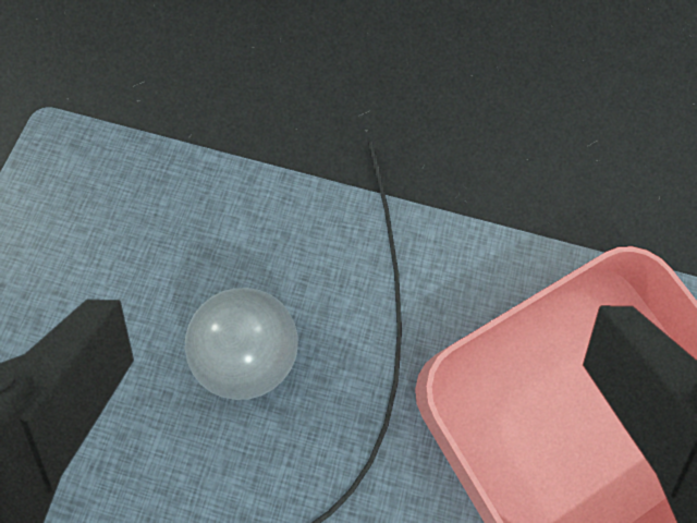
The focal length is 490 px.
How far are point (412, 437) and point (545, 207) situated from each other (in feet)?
0.636

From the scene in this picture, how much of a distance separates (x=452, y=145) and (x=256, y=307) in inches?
8.07

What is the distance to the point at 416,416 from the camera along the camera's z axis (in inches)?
12.64

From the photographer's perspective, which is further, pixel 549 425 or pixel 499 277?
pixel 499 277

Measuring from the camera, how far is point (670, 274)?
0.310 metres

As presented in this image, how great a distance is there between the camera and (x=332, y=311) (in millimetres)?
340

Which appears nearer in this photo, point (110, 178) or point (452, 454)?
point (452, 454)

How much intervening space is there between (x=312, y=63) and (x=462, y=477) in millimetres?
324

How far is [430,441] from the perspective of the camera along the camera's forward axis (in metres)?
0.317

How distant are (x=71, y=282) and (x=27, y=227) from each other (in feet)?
0.181

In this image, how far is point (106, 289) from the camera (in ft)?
1.116

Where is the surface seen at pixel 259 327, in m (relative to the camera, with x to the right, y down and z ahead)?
(-0.049, 0.036, 0.272)

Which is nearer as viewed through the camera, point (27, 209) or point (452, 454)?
point (452, 454)

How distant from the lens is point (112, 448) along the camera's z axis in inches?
12.23

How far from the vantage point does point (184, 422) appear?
0.316 meters

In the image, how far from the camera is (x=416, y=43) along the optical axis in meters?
0.410

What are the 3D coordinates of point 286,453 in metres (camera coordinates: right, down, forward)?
(-0.039, 0.122, 0.312)
